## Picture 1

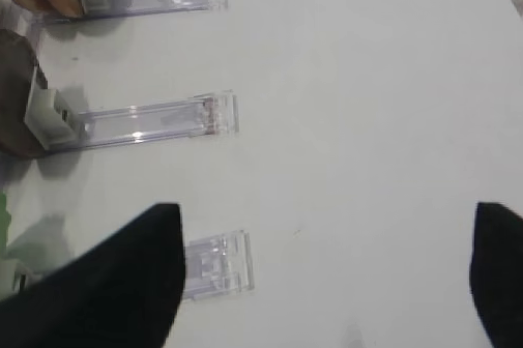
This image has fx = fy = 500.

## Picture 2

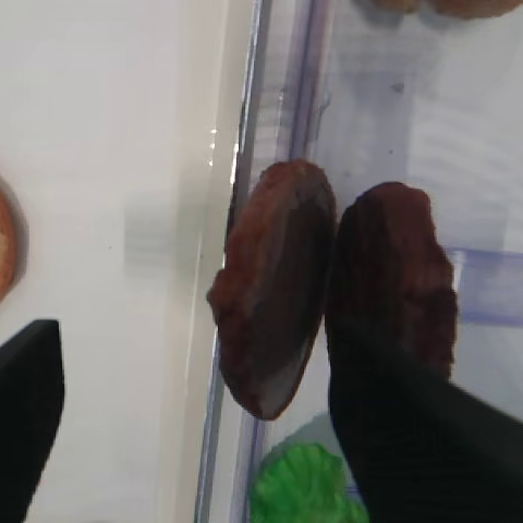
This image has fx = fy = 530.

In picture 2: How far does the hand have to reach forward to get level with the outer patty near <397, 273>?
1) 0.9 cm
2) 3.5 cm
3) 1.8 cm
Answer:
2
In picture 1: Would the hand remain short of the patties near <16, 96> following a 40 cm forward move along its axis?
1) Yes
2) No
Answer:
2
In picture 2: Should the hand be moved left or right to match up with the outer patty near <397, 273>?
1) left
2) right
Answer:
2
